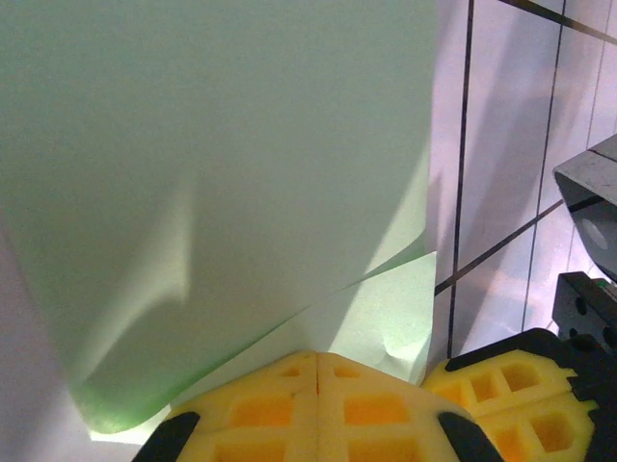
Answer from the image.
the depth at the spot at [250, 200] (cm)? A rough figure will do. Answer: 7 centimeters
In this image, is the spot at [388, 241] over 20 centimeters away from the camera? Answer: no
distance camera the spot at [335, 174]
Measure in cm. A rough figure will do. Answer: 9 centimeters
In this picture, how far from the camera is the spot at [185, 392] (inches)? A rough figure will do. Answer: 3 inches
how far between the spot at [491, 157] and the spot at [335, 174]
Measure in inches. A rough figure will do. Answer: 4 inches
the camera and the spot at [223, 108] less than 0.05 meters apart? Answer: no
